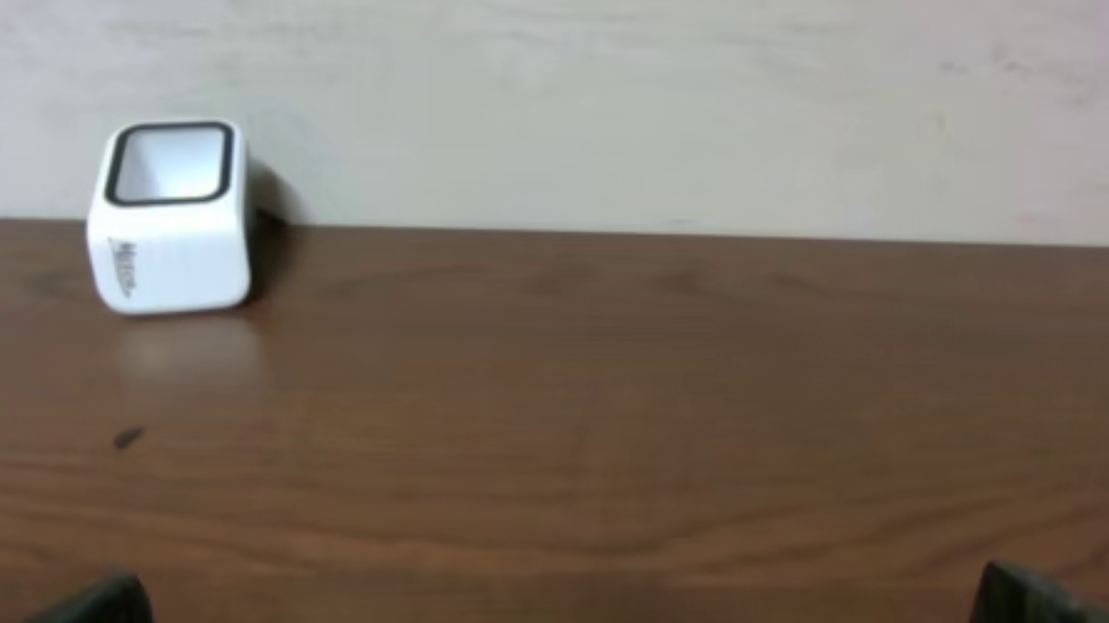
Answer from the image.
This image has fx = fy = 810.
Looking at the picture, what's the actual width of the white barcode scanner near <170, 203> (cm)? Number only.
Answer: 8.9
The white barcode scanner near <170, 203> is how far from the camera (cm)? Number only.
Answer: 47.6
